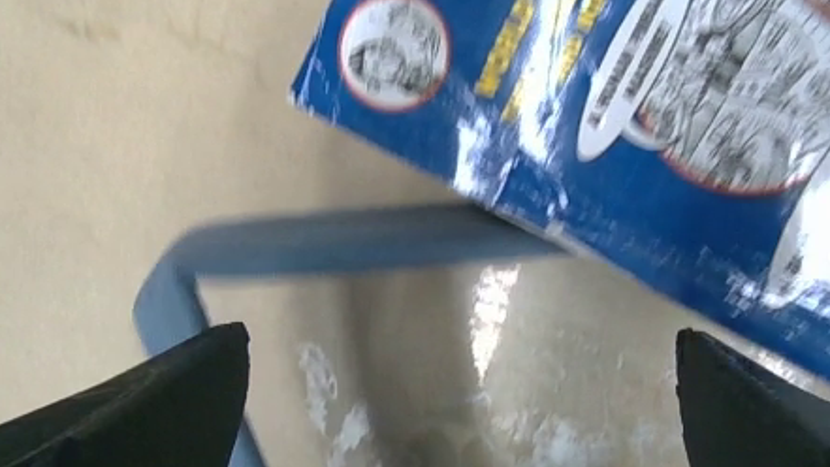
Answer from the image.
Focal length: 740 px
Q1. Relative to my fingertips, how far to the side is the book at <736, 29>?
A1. 0.053 meters right

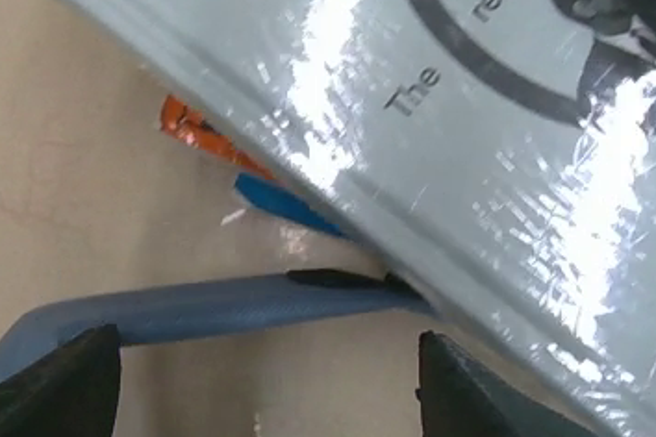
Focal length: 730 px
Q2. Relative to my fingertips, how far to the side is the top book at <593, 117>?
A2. 0.068 meters right

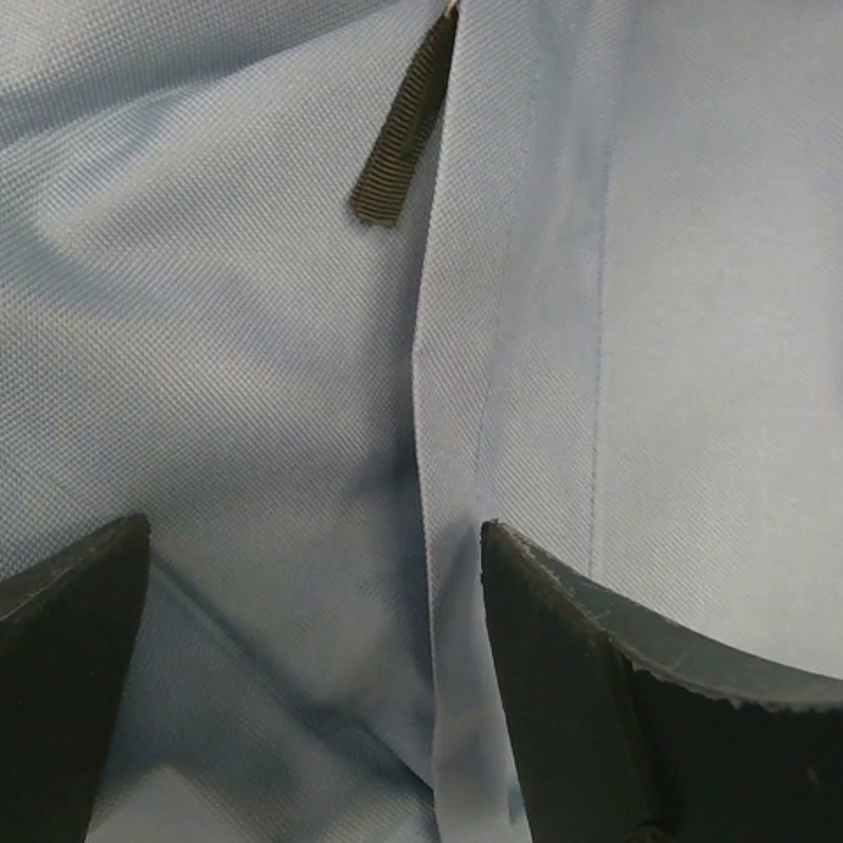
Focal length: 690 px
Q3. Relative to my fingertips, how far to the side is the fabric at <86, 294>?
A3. 0.044 meters left

